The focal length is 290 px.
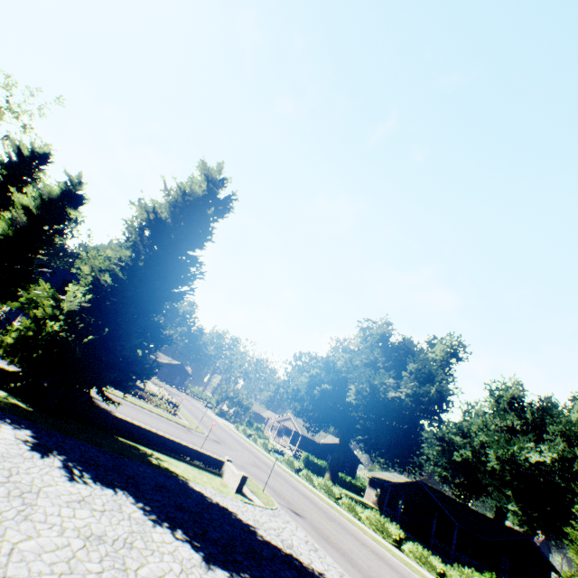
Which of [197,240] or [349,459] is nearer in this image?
[197,240]

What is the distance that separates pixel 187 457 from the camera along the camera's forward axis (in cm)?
1705

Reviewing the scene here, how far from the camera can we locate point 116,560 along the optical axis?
21.5ft

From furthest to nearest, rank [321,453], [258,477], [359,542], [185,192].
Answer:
[321,453] → [258,477] → [359,542] → [185,192]

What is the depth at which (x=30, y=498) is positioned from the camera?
709cm

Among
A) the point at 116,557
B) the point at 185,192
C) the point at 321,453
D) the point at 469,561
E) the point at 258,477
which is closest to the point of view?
the point at 116,557

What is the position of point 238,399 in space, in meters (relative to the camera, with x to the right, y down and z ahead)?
(-11.32, 24.98, 65.25)

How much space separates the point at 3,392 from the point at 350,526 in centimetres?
2421

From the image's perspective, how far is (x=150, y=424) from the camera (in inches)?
853

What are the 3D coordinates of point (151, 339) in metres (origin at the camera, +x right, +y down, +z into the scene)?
(-7.62, 2.77, 15.99)

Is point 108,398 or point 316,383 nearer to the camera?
point 108,398

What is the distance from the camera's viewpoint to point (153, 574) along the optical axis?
263 inches

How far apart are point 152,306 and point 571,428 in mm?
56168

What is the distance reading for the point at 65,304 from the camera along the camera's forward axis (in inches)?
484

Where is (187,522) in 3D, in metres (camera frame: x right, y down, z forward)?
(-3.48, 8.00, 9.90)

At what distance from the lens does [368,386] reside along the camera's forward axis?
32.8m

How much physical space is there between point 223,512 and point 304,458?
38.8 m

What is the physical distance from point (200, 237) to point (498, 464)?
51716mm

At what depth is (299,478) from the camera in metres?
32.8

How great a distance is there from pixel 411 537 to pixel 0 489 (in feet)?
133

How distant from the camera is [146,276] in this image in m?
15.9

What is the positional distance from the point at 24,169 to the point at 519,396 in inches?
3314

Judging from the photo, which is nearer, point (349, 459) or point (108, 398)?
point (108, 398)
